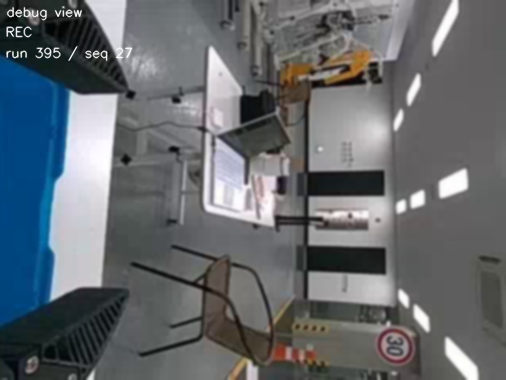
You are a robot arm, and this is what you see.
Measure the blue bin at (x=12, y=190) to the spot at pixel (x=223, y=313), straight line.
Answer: Roughly 1.80 metres
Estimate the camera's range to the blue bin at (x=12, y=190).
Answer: Roughly 0.37 metres
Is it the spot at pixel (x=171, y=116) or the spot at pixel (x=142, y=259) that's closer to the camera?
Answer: The spot at pixel (x=142, y=259)
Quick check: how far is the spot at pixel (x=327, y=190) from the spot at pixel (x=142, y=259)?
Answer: Roughly 7.17 metres
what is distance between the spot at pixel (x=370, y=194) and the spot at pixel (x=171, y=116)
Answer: Roughly 6.98 metres
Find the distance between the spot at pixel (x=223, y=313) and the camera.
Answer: Roughly 2.02 metres
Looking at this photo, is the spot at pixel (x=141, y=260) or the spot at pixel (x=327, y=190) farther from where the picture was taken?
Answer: The spot at pixel (x=327, y=190)
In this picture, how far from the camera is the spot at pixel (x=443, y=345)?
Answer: Roughly 5.31 metres
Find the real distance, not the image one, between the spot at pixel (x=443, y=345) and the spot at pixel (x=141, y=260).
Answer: Roughly 5.30 metres
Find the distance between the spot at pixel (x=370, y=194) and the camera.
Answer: Roughly 8.47 metres
